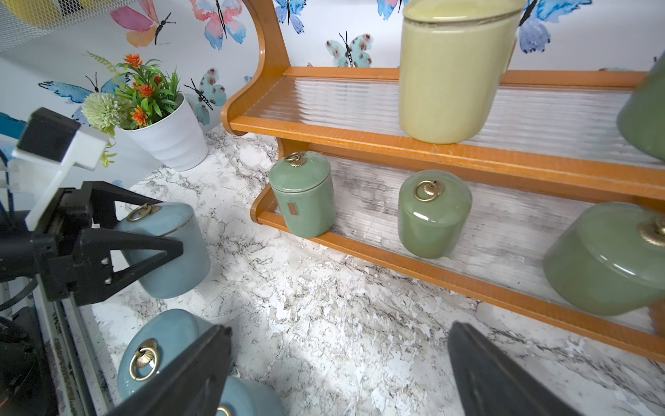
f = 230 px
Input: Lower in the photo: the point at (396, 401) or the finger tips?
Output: the point at (396, 401)
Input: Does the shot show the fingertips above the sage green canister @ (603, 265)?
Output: no
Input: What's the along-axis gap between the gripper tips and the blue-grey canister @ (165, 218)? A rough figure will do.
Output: ~16 centimetres
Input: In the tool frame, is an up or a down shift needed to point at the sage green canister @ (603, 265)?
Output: down
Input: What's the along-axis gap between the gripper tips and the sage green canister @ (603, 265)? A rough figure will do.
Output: ~9 centimetres
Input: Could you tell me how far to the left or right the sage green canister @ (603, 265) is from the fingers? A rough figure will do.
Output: right by 22 centimetres
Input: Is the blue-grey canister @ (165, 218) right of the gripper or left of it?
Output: left
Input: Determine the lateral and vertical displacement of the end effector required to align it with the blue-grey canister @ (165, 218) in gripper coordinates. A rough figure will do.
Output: left by 19 centimetres / down by 4 centimetres
